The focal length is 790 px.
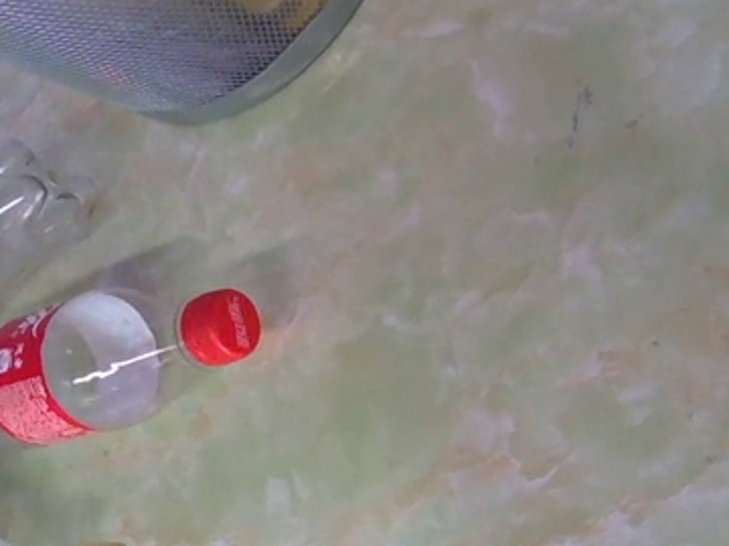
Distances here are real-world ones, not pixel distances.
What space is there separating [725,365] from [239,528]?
21.1 cm

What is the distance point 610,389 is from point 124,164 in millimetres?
300

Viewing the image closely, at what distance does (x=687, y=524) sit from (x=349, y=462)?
134 mm

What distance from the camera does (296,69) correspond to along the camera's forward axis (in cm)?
37.7

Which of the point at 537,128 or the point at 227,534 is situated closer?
the point at 537,128

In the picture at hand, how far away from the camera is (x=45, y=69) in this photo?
0.339 meters

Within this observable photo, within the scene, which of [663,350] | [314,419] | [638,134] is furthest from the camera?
[314,419]

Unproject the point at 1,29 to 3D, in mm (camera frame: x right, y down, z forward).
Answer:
(-135, -91, 310)

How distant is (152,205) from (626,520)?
11.33 inches

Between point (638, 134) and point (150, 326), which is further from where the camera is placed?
point (150, 326)

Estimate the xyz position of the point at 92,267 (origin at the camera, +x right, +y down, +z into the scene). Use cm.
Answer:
(-14.5, -0.3, 44.4)

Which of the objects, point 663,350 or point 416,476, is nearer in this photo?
point 663,350

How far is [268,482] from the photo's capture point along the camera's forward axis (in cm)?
33.9

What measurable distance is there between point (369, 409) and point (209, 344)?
0.223 feet

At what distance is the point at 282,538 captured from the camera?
329 mm

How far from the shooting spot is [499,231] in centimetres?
30.2

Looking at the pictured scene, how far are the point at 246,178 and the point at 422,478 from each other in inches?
6.80

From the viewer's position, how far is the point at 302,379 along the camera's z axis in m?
0.342

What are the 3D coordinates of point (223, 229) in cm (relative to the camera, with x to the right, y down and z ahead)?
(-6.7, -2.1, 39.1)

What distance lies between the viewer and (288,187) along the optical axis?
372 millimetres

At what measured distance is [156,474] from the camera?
0.379m

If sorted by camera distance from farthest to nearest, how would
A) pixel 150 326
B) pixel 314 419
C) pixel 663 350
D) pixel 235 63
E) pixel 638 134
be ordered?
pixel 150 326, pixel 235 63, pixel 314 419, pixel 638 134, pixel 663 350

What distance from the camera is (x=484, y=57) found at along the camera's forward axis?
324mm
